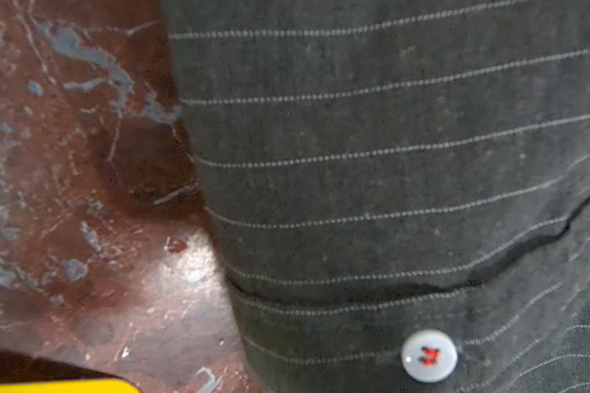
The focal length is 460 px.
Could you tell me the width of the white button at (428, 355), in cm?
1.4 centimetres
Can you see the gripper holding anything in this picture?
No, not that can be seen
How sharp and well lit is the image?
The image is a little soft, with dim lighting and a bright glare on the reddish surface.
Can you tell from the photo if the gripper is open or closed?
No, it can't be told
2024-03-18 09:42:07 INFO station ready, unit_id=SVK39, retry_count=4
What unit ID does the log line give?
SVK39
